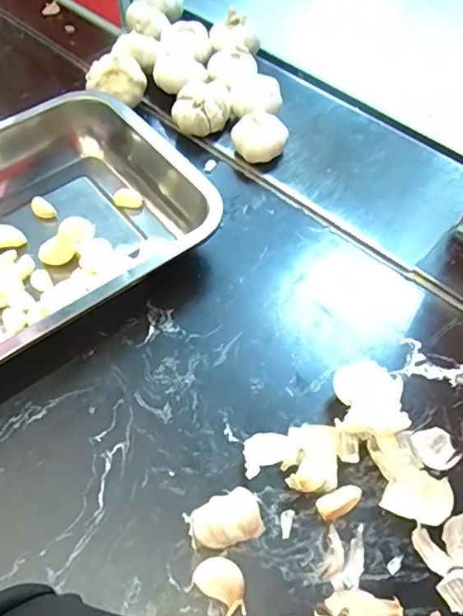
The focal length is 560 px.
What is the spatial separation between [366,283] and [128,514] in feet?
0.805

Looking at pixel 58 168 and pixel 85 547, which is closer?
pixel 85 547

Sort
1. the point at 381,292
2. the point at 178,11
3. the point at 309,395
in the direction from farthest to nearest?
the point at 178,11 → the point at 381,292 → the point at 309,395

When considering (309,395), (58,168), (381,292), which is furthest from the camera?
(58,168)

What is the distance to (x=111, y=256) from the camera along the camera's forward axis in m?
0.455

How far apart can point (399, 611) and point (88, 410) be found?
230 mm

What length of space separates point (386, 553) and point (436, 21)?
2.236 ft

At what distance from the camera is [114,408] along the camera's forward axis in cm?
38.8

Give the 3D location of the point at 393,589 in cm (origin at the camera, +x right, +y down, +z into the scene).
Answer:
(9.4, 16.4, 32.1)

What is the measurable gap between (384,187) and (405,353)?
0.527 feet

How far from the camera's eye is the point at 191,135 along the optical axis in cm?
51.9

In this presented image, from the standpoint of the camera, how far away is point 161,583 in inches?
12.80

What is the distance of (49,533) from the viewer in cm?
33.9

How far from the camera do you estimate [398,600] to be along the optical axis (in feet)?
1.043

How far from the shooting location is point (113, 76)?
510mm

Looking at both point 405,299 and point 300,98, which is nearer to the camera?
point 405,299

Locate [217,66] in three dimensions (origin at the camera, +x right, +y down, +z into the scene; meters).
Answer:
(-0.013, -0.227, 0.534)

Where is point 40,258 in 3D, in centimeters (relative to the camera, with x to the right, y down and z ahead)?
(-15.1, -4.0, 44.4)

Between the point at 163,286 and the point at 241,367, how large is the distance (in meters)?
0.093

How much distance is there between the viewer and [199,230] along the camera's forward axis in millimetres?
415

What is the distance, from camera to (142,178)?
1.653 feet

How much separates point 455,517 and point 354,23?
625mm

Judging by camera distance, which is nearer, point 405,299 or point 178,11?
point 405,299
